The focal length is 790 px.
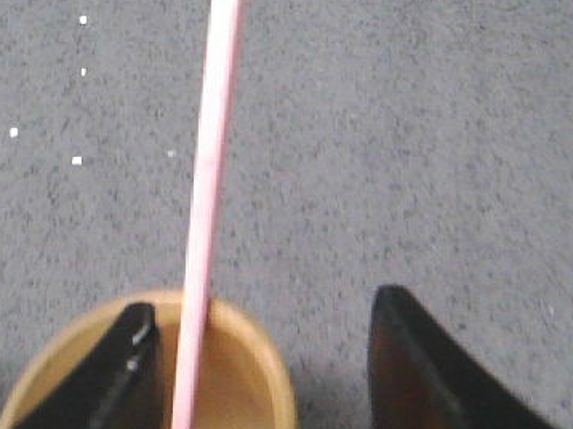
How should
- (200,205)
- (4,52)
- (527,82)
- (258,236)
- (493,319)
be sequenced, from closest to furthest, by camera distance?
(200,205)
(493,319)
(258,236)
(527,82)
(4,52)

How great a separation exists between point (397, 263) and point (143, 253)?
125mm

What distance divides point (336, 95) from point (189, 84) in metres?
0.087

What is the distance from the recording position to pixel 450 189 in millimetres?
406

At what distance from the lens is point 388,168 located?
1.364 feet

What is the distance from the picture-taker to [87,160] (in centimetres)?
43.1

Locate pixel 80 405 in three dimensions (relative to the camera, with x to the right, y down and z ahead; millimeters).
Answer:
(-22, 20, 85)

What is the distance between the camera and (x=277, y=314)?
0.372 m

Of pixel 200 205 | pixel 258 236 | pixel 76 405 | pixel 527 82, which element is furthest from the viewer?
pixel 527 82

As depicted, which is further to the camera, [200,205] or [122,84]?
[122,84]

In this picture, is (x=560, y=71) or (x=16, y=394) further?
(x=560, y=71)

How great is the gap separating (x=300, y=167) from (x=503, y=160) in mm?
105

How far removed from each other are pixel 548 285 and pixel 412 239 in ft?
0.212

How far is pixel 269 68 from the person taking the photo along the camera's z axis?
462mm

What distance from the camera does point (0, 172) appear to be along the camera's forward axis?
1.413ft

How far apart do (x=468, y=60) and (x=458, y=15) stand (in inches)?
1.50

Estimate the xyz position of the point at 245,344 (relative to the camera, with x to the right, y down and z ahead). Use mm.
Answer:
(-12, 37, 229)

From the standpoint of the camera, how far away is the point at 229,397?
10.62 inches

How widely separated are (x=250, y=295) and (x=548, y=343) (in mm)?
134

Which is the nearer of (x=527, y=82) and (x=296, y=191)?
(x=296, y=191)

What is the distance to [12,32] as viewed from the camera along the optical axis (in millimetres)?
494

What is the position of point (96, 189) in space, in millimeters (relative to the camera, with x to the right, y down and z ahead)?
(-102, -13, 419)

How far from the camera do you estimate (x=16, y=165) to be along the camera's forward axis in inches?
17.04
